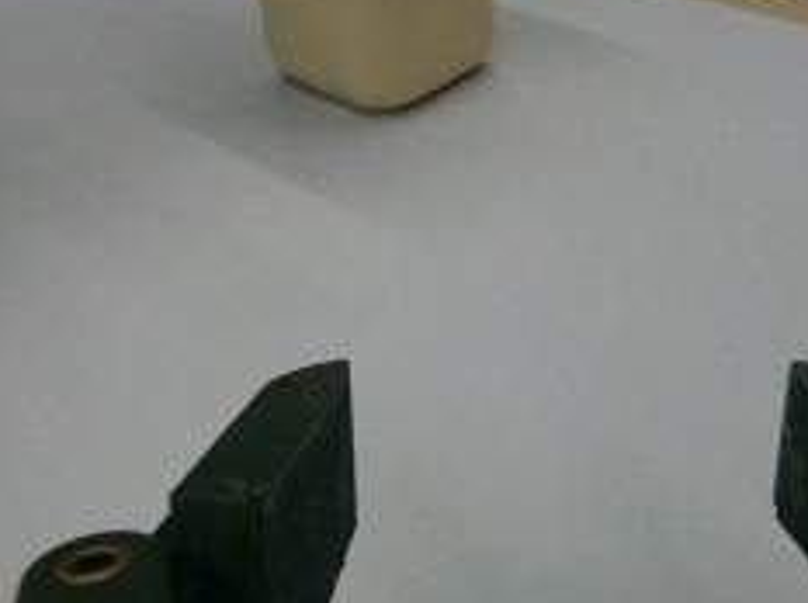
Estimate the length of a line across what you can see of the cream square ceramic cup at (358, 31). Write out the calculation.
Real size ≈ 9.6 cm
Endpoints: (265, 31), (490, 31)
Size in pixels = 490 - 265 = 225 px
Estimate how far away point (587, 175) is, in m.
0.286
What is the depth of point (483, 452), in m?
0.197
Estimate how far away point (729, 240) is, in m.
0.257
